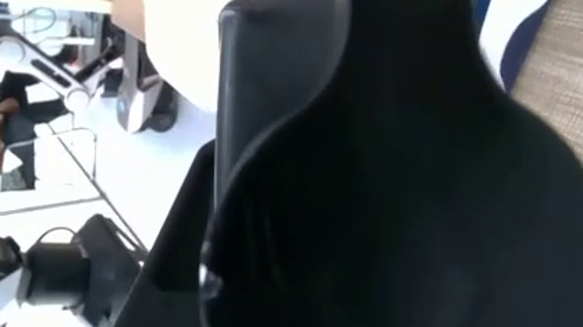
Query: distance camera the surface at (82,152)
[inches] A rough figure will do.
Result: 111in
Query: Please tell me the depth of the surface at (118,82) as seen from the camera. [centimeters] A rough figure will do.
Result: 190cm
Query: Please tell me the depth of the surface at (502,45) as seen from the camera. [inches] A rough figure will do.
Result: 11in
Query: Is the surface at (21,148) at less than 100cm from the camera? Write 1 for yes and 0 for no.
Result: 0
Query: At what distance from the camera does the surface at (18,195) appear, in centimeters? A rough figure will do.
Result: 262cm
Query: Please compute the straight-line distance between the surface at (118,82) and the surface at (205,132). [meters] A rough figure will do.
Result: 0.45m
